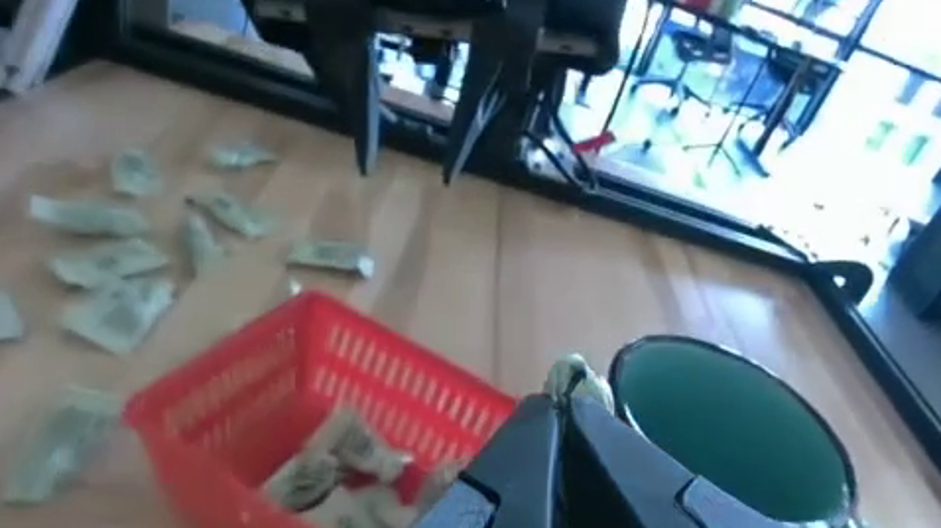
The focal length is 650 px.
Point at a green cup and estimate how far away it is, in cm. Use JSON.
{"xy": [709, 406], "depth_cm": 30.9}
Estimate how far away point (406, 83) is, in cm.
68.5
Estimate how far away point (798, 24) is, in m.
4.084
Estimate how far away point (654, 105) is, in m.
4.414
